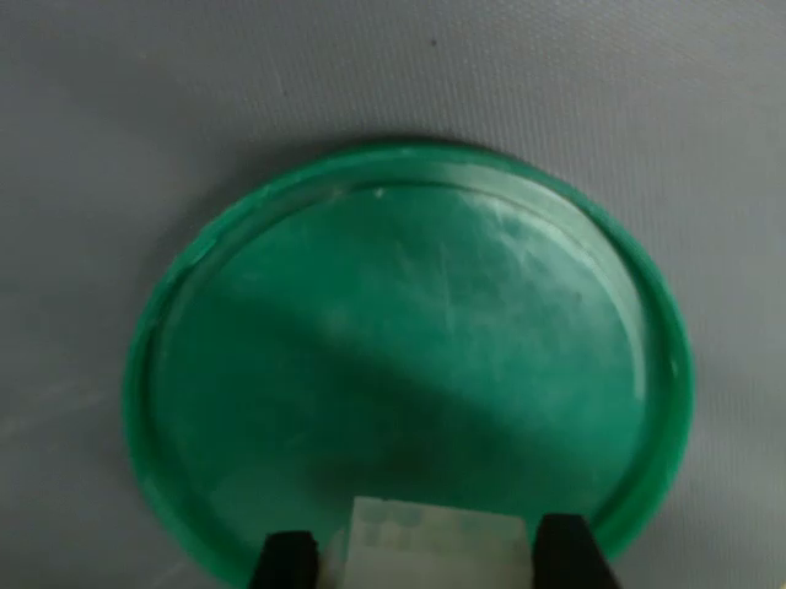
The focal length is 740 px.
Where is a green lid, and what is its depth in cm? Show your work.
Pixel: (415, 322)
Opposite edges: (125, 381), (685, 333)
Size in the image = √((685 − 125)² + (381 − 333)²) = 562 px
True size ≈ 8.8 cm
Depth = focal length × true size ÷ size in the image = 740 × 8.8 ÷ 562 = 11.6 cm
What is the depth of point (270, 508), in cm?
13.0
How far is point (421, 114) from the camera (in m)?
0.109
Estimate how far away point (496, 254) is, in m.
0.114
